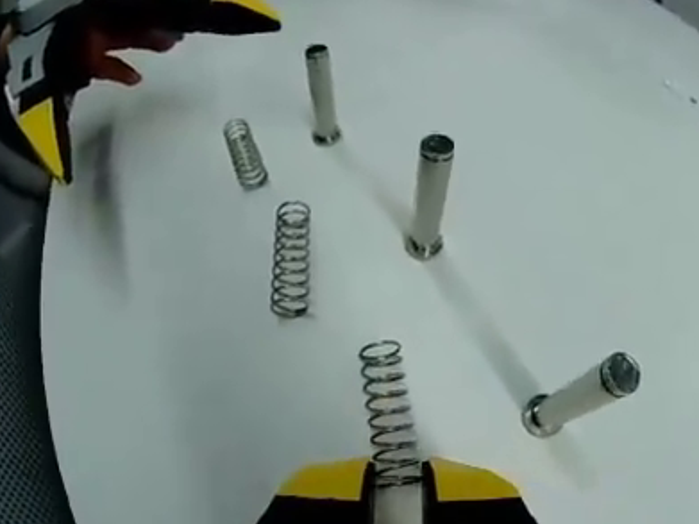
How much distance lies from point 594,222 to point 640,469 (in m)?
0.128

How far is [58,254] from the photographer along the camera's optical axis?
0.195 meters

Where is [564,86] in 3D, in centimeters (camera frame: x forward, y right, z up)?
(25.4, 17.2, 15.1)

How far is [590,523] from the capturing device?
0.309ft

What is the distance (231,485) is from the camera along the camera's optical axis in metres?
0.119

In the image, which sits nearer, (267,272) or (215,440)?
(215,440)

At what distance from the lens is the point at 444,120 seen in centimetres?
22.4

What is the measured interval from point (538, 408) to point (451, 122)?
0.176 metres

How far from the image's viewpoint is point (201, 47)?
0.339 metres

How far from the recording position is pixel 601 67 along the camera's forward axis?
0.932 ft

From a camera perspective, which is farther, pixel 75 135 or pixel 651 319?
pixel 75 135

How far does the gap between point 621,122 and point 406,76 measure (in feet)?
0.568

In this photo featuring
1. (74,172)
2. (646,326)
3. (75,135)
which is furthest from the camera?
(75,135)

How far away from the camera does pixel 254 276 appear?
168mm

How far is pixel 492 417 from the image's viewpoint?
0.407 feet

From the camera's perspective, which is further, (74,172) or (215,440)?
(74,172)

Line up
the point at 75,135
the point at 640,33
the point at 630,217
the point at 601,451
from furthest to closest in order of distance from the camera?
the point at 640,33 > the point at 75,135 > the point at 630,217 > the point at 601,451

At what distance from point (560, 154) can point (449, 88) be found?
93mm

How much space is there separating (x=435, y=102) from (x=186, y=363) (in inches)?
8.47

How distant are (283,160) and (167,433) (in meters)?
0.155

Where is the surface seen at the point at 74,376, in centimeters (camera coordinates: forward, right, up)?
(14.8, -14.2, -5.3)

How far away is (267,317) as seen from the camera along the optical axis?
0.513 feet

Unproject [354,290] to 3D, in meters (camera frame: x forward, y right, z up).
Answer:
(0.160, 0.002, -0.012)
